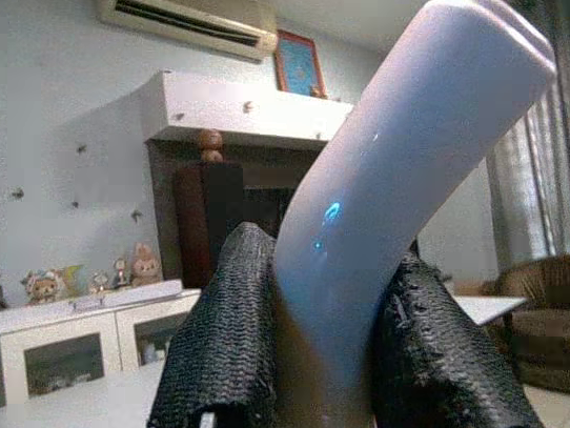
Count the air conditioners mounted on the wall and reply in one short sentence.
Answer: There is one air conditioner on the wall.
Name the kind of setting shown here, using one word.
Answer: Home
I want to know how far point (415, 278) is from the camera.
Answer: 7.4 centimetres.
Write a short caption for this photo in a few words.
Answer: Gripper holding a smooth white object indoors
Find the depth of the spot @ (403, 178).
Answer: 7.0 centimetres.
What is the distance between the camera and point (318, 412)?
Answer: 7.6 centimetres.
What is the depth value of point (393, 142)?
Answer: 7.0 centimetres.
